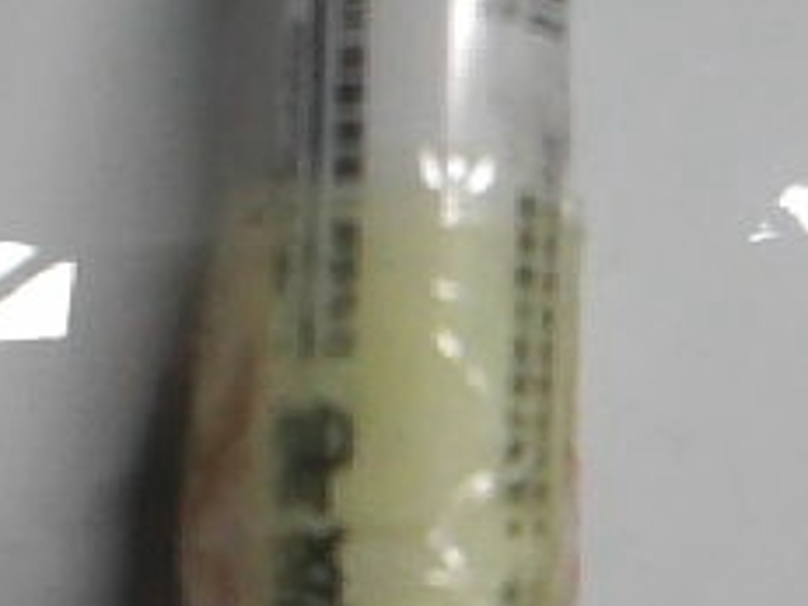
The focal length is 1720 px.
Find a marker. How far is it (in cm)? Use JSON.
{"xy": [383, 369], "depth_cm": 7.8}
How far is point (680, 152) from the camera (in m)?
0.109
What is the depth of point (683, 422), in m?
0.114
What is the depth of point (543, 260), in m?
0.081
